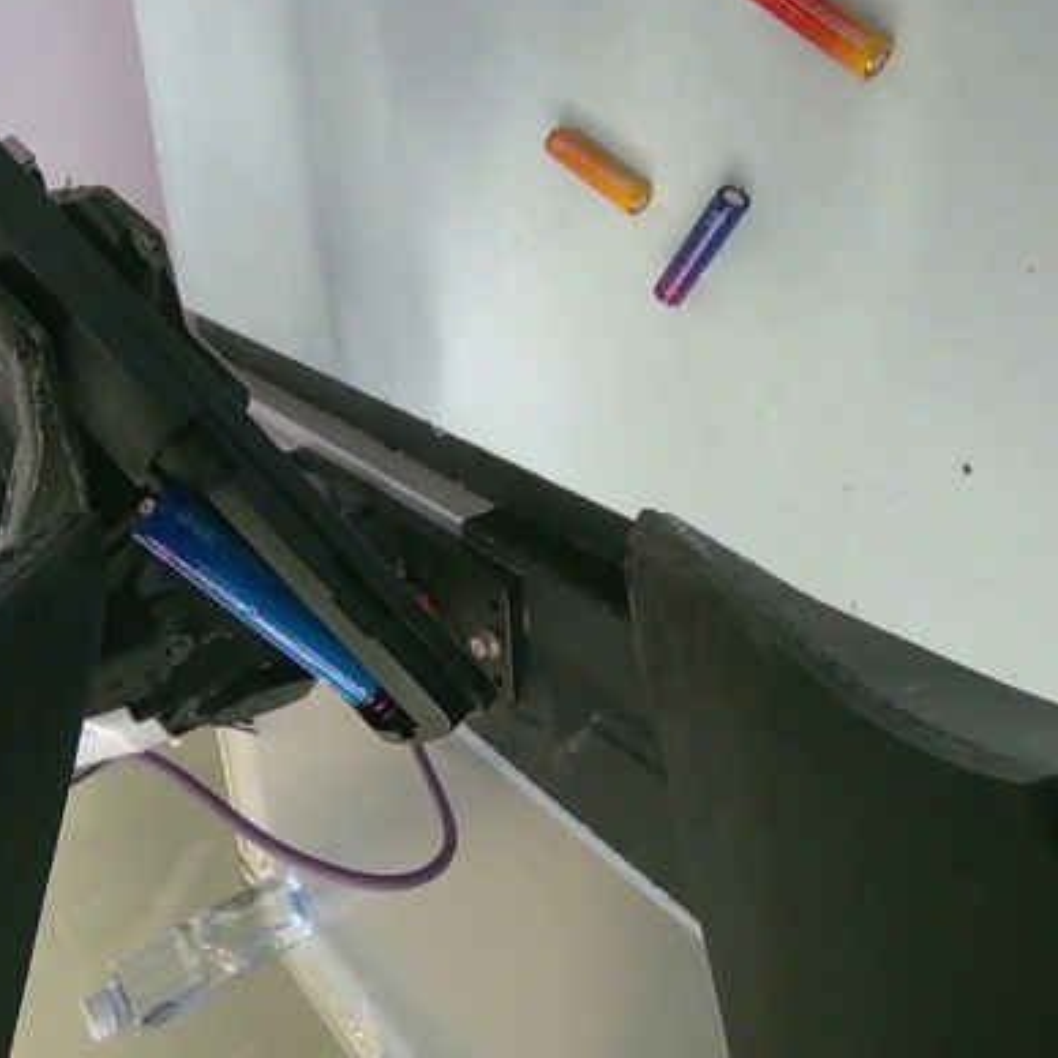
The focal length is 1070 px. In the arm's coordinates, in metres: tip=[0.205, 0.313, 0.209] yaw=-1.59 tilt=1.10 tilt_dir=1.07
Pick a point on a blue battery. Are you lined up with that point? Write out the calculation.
Blue battery: pixel (254, 595)
Spot straight below the gripper: (365, 530)
Gap right in the picture ≈ -0.008 m
Gap up in the picture ≈ -0.011 m
Picture right, in the arm's axes = (cos(yaw), sin(yaw)) = (cos(-1.59), sin(-1.59)) = (-0.019, -1.000)
Picture up, in the arm's axes = (-sin(yaw), cos(yaw)) = (1.000, -0.019)
Move = gap right × picture right + gap up × picture up = -0.008 × (-0.019, -1.000) + (-0.011) × (1.000, -0.019) = (-0.011, 0.008) m
New position = tip + move = (0.205, 0.313) + (-0.011, 0.008) = (0.194, 0.321) m
Distance to move = √((-0.011)² + 0.008²) = 0.014 m
Lined up (within 0.02 m)? 0.014 < 0.02, so yes
